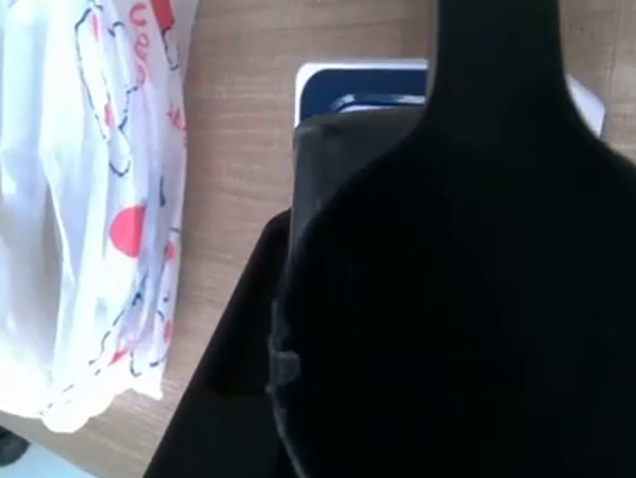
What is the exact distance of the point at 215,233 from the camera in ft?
1.019

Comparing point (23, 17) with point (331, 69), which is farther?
point (23, 17)

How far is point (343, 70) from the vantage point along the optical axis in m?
0.186

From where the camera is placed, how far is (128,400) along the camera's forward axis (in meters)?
0.356

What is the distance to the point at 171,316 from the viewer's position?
1.020ft

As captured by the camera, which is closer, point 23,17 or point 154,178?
point 154,178

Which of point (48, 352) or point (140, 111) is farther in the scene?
point (48, 352)

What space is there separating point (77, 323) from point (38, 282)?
0.429 ft

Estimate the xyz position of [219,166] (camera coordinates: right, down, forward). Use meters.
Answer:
(-0.054, -0.040, 0.309)

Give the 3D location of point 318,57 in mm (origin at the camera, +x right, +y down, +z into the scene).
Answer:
(0, -87, 269)

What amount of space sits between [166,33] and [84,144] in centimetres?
7.1

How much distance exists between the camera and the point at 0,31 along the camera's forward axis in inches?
14.88

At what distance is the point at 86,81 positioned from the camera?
0.258 metres

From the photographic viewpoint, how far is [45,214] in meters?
0.382

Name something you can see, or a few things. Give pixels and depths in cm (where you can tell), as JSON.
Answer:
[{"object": "scanner", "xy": [360, 82], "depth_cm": 18.2}, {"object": "dark box", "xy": [331, 152]}, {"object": "bag", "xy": [53, 207]}]

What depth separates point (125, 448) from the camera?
1.179ft

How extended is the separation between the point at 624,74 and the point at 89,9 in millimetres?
221
